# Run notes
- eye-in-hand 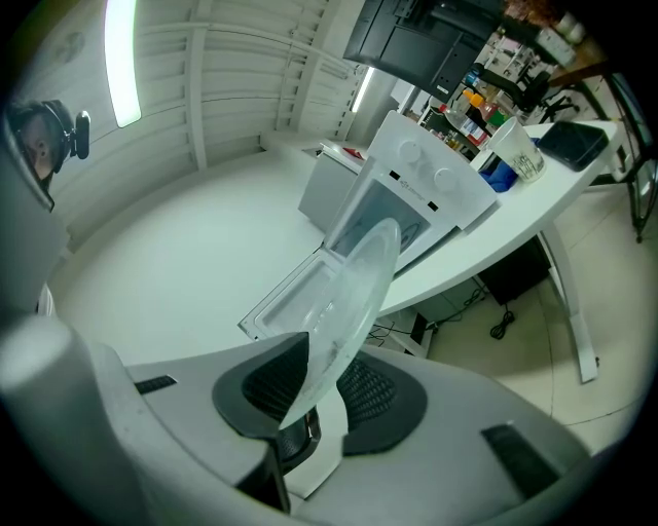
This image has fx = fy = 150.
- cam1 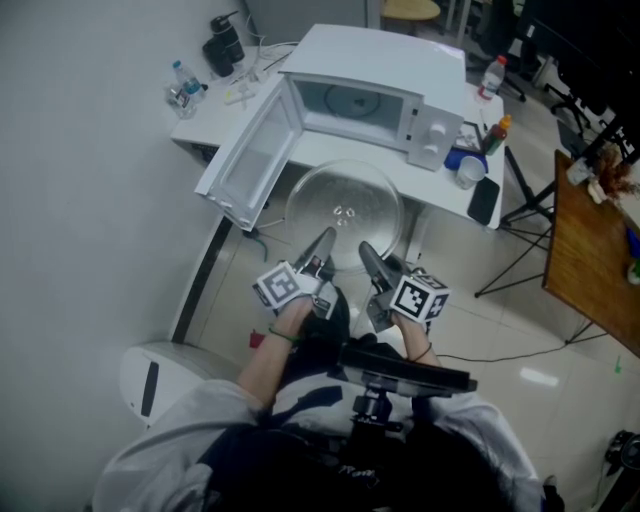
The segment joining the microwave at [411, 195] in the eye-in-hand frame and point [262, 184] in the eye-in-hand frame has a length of 1522 millimetres.
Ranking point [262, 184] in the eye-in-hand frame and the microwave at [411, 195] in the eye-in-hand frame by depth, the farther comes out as point [262, 184] in the eye-in-hand frame.
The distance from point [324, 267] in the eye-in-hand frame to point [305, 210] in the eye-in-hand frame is 825 millimetres.
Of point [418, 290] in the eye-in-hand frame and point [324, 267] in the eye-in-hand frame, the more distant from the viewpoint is point [324, 267] in the eye-in-hand frame.
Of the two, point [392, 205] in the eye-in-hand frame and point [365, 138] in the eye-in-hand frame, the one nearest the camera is point [392, 205] in the eye-in-hand frame.
